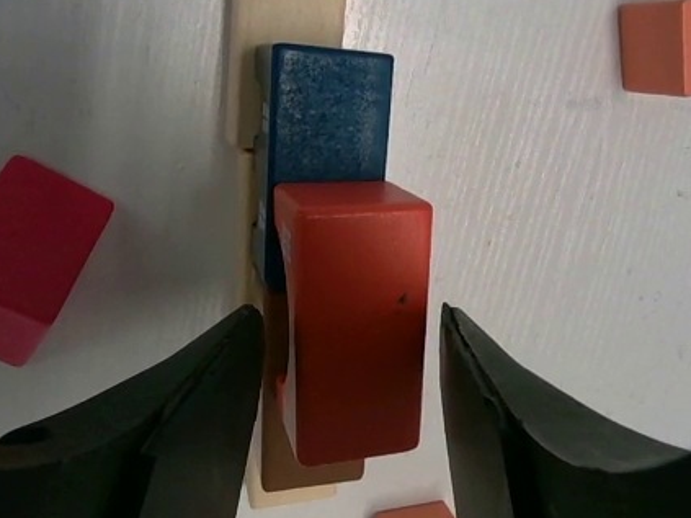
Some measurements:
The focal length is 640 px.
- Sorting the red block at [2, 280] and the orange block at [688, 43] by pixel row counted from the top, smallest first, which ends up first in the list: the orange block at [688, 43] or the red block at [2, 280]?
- The orange block.
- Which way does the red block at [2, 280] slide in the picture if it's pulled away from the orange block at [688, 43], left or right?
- Left.
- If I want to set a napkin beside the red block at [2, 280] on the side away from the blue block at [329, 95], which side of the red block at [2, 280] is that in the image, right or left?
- Left.
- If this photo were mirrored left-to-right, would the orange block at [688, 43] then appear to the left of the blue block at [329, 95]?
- Yes.
